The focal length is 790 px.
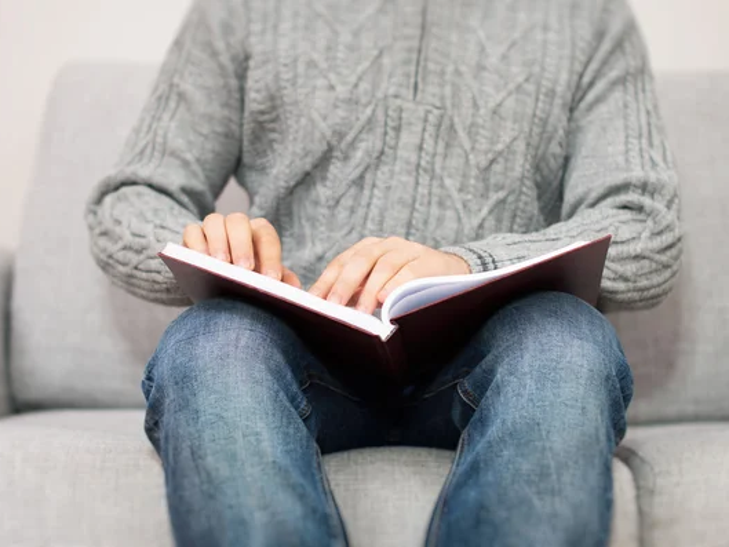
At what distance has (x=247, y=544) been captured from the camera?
514mm

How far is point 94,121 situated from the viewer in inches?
48.9

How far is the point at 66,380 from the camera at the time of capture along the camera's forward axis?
1.16m

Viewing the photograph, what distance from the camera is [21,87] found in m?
1.50

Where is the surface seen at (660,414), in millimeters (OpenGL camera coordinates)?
(422, -200, -1121)

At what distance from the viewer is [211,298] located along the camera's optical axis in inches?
28.0

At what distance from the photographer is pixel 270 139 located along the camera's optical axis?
3.36 ft

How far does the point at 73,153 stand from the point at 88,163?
30mm

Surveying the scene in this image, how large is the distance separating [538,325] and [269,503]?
0.87ft

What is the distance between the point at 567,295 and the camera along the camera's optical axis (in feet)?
2.28

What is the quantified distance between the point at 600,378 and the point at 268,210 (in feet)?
1.72

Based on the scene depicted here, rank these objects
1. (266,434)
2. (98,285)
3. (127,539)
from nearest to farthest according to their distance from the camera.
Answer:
1. (266,434)
2. (127,539)
3. (98,285)

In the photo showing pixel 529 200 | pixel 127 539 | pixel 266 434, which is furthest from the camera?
pixel 529 200

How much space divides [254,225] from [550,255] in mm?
294

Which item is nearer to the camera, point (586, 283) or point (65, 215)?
point (586, 283)

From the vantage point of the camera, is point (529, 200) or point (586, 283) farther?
point (529, 200)

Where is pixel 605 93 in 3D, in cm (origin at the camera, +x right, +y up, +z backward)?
(31, 23, -100)

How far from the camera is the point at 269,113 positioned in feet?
3.32

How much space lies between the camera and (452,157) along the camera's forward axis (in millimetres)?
985

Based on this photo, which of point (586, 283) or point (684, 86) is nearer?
point (586, 283)

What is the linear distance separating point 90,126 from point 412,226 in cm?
58

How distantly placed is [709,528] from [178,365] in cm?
47

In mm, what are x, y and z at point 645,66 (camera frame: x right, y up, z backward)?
(365, 268, -1022)
